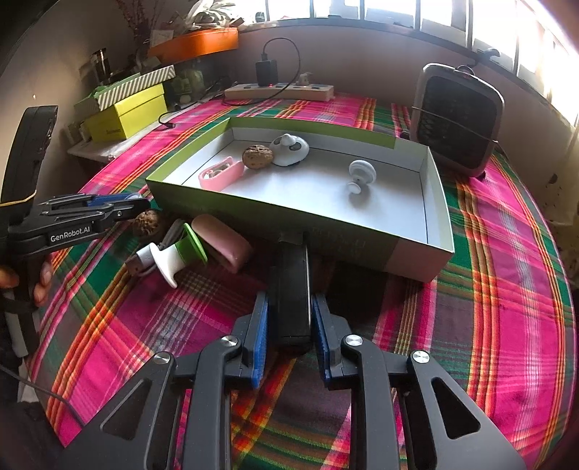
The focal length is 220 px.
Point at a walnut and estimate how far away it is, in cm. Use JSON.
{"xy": [257, 156], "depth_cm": 20.0}
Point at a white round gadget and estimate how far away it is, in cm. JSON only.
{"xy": [290, 145], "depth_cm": 21.2}
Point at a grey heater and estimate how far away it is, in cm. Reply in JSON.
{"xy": [458, 119], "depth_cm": 17.0}
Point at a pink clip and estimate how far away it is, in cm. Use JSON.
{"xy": [221, 174], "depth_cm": 18.8}
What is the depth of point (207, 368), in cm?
6.3
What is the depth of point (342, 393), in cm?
9.4
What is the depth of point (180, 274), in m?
0.145
